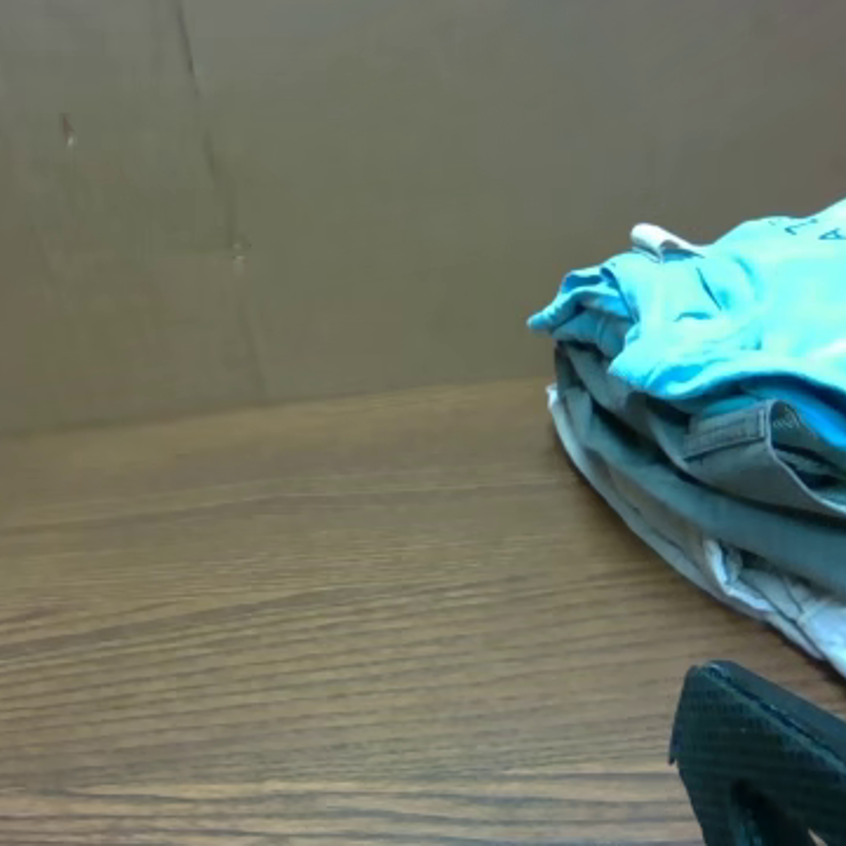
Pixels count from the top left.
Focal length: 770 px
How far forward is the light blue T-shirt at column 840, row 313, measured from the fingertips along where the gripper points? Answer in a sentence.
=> Moving straight along its axis, the tool tip reaches the level of the light blue T-shirt at column 840, row 313 after 27.6 cm.
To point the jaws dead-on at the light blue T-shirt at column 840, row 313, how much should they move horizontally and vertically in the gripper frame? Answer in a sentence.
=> Aligning the claw with the light blue T-shirt at column 840, row 313 in the gripper's own frame takes 24.4 cm to the right and 3.1 cm down.
